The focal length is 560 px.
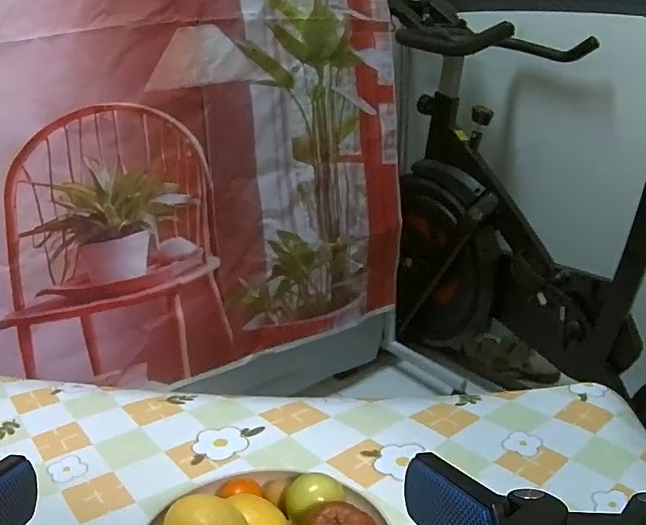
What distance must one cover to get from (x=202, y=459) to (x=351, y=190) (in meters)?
0.91

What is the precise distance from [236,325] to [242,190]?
0.29m

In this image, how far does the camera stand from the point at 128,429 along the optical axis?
554 millimetres

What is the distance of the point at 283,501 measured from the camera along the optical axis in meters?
0.42

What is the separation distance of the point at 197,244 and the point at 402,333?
71.5 centimetres

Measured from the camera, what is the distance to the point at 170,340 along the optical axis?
3.689ft

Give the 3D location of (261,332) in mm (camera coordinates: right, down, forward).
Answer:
(-139, 157, 1264)

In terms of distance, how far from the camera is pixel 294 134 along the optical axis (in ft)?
3.93

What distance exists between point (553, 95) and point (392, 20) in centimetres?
47.2

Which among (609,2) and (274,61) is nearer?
(274,61)

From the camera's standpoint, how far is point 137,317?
1067mm

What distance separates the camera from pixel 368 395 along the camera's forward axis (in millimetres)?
1466

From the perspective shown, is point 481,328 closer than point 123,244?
No

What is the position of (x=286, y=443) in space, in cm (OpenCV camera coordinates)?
(-3.3, 17.6, 53.3)

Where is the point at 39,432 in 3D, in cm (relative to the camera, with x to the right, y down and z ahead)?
(-30.6, 18.2, 54.1)

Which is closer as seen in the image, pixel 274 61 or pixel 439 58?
pixel 274 61

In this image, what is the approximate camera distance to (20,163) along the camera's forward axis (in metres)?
0.86

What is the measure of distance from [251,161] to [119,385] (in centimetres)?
53.1

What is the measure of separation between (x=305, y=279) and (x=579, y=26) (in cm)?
96.0

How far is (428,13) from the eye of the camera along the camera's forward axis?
1.33 meters

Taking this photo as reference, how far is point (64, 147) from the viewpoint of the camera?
0.90m

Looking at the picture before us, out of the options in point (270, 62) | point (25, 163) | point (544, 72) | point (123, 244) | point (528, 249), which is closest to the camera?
point (25, 163)

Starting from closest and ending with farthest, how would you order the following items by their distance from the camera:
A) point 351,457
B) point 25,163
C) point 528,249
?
point 351,457, point 25,163, point 528,249
